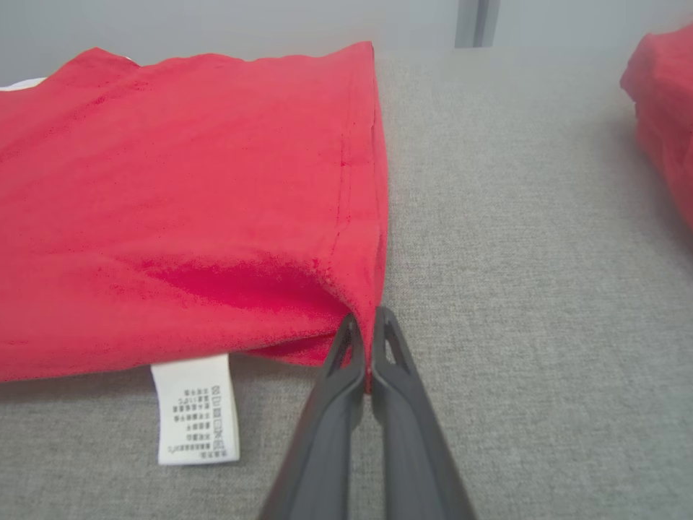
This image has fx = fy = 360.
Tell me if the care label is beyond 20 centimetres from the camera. No.
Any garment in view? Yes.
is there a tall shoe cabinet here No.
